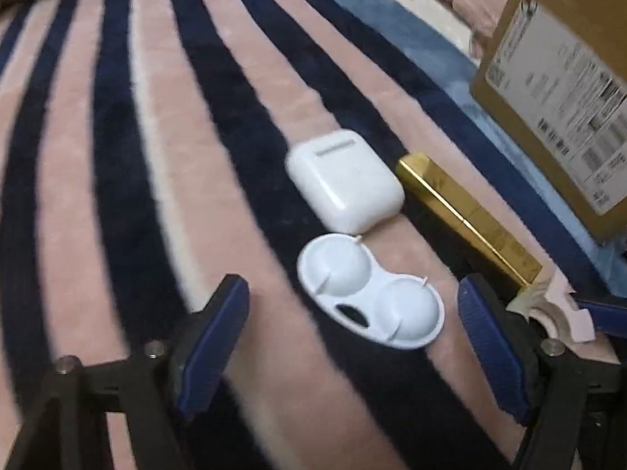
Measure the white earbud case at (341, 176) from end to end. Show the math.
Physical size ≈ 5.1 cm
Endpoints: (313, 138), (377, 224)
Apparent size = √((377 − 313)² + (224 − 138)²) = 107 px
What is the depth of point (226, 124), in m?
0.177
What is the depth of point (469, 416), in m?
0.110
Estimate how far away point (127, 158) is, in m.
0.149
